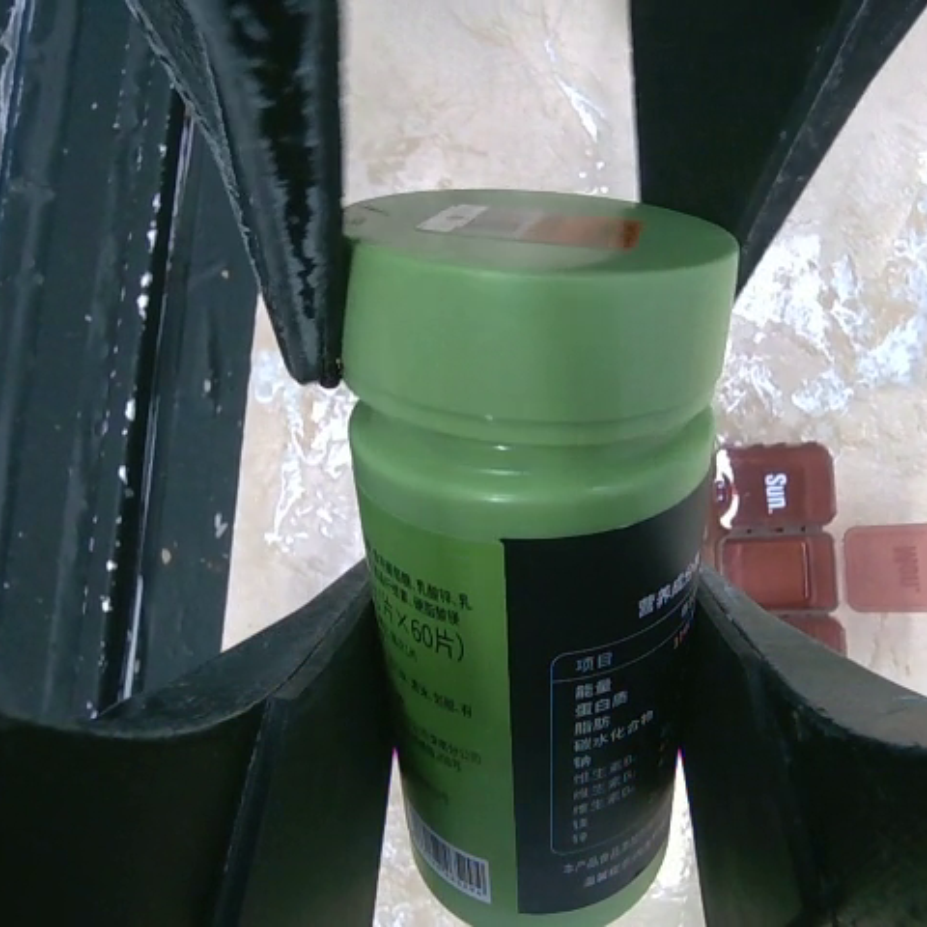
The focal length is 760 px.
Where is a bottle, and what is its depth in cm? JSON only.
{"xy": [533, 342], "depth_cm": 7.5}
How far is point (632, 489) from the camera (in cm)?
8.7
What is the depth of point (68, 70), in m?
0.292
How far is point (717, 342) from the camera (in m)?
0.089
